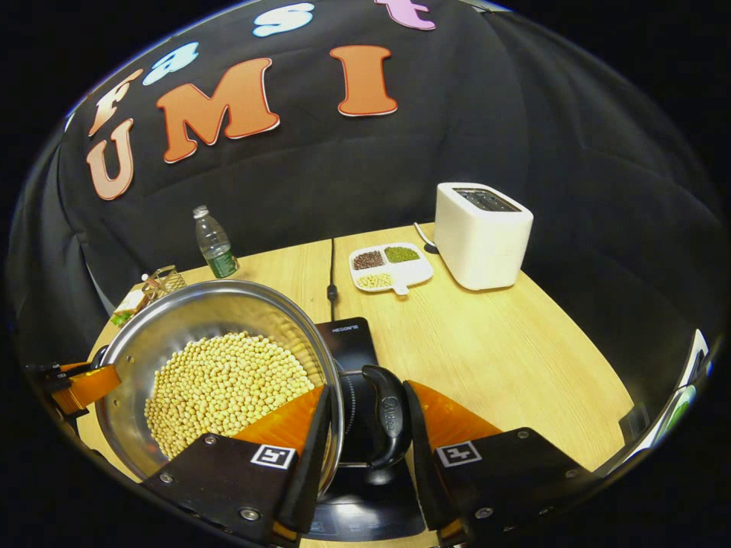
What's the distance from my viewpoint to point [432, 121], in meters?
0.559 m

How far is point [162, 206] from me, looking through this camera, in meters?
0.546 m

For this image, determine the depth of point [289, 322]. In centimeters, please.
19.3 cm

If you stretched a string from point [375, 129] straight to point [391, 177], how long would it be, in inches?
6.8 in

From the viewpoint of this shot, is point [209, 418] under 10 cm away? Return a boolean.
False

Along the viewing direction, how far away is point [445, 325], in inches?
14.0 in

